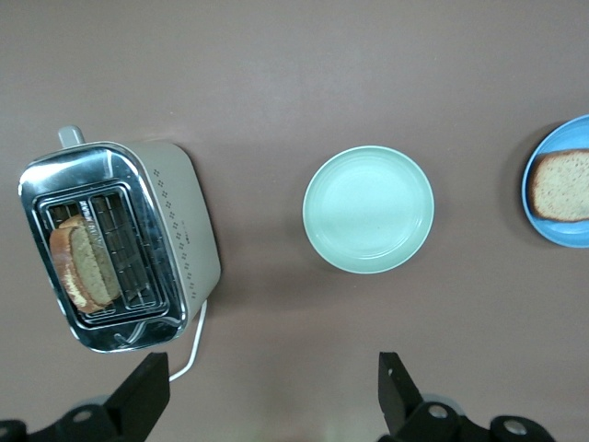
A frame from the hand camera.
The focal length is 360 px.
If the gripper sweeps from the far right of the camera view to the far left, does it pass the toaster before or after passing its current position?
After
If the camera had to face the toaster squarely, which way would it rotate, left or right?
Left
